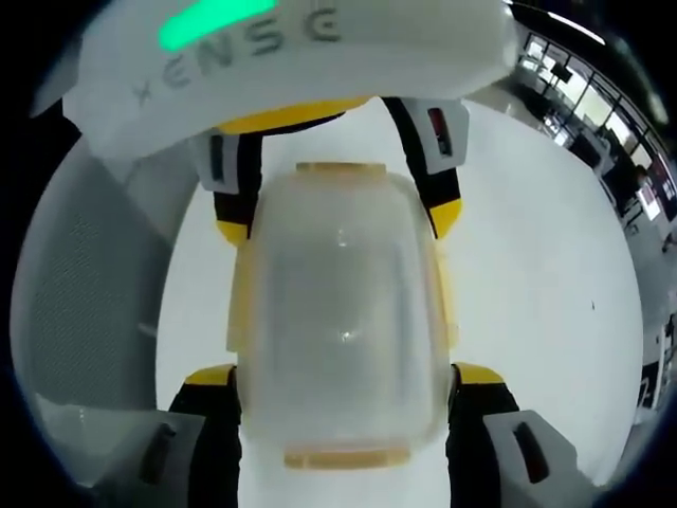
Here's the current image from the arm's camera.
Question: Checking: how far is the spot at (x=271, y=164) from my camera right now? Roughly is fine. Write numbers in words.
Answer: twenty-five centimetres

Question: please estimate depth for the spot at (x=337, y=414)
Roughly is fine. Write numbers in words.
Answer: eleven centimetres

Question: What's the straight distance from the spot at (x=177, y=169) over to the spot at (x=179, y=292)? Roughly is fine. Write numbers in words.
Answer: seventeen centimetres

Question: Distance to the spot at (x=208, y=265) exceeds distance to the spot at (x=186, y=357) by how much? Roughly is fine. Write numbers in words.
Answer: four centimetres

